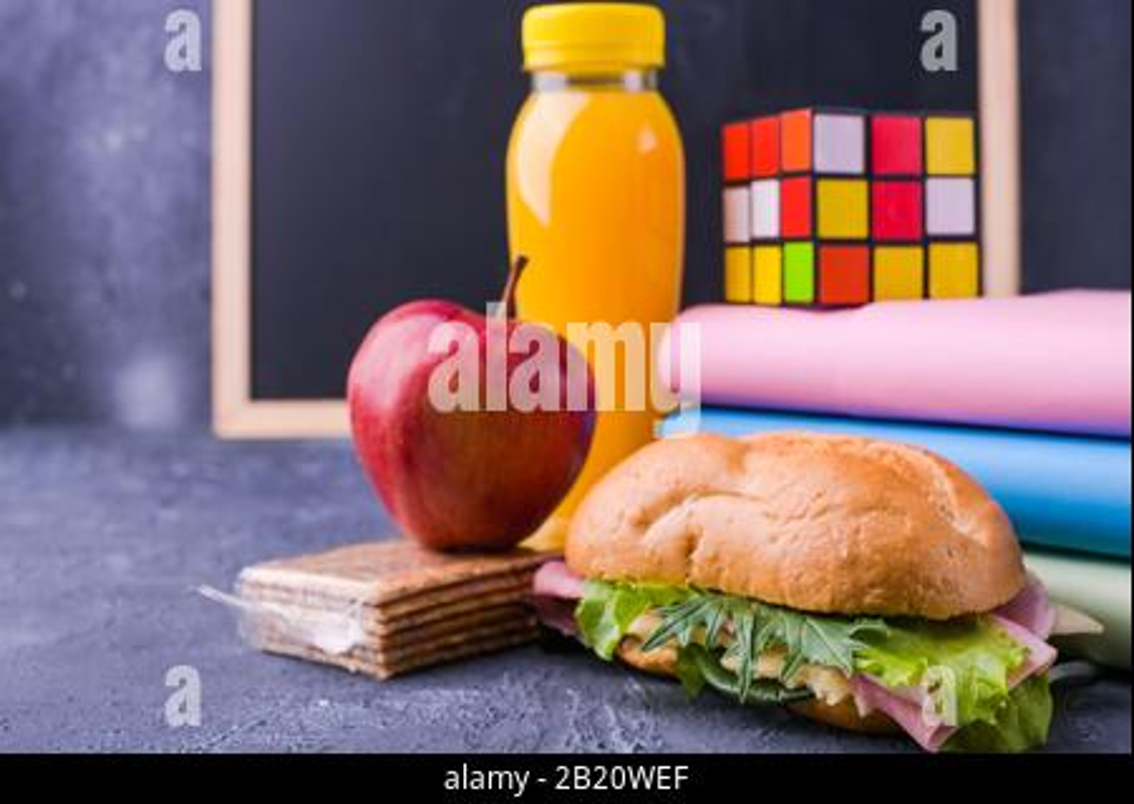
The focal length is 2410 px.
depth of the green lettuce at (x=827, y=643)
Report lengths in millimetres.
around 611 millimetres
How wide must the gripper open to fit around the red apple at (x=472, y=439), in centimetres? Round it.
around 8 centimetres
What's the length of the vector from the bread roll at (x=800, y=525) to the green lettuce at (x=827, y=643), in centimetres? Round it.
around 3 centimetres
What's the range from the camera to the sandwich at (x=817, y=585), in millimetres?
around 619 millimetres
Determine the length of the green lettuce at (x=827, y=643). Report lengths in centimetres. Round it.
around 12 centimetres
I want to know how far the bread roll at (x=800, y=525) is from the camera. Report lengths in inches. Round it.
around 25 inches
